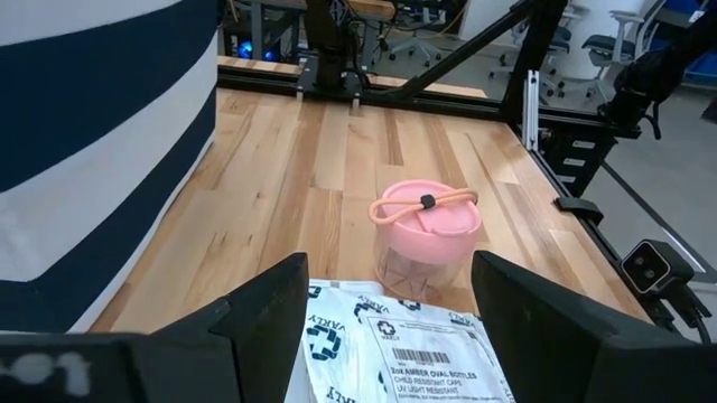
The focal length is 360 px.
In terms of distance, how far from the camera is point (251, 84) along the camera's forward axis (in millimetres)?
731

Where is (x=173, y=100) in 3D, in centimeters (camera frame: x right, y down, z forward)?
(-17.7, -10.0, 34.0)

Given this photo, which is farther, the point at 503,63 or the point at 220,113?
the point at 503,63

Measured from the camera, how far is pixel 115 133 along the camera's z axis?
0.255m

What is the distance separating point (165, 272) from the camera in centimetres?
34.1

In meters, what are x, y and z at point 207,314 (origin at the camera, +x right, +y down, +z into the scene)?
(-0.029, 0.020, 0.068)

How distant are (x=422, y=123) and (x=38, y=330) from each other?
2.081ft

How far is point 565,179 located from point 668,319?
21.32 inches

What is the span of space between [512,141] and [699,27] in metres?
0.345

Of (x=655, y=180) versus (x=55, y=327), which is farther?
(x=655, y=180)

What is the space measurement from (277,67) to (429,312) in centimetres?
72.5

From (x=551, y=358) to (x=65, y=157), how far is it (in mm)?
259

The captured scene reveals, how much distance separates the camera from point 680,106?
14.052 feet

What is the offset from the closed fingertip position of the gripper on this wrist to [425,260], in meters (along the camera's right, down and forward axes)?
(0.044, 0.027, 0.195)

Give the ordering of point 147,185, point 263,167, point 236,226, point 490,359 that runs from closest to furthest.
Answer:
1. point 490,359
2. point 147,185
3. point 236,226
4. point 263,167

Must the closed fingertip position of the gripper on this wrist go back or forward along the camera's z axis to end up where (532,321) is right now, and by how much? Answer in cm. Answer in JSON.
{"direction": "back", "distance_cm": 3.5}

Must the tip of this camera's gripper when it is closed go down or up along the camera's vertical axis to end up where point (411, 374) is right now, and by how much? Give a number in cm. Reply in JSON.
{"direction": "down", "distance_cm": 7.9}

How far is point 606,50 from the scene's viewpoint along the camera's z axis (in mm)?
3901

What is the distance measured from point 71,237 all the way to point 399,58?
12.734ft

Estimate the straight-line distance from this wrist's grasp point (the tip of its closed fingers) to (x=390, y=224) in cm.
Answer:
19.6

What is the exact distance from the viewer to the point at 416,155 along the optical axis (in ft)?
1.987

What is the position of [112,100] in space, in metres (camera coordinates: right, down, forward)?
(-0.166, -0.071, 0.241)

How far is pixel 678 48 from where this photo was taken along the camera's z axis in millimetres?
644

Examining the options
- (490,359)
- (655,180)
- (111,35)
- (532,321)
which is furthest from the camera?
(655,180)

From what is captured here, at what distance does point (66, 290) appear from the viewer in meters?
0.245

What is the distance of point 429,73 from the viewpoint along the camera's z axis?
0.725 m
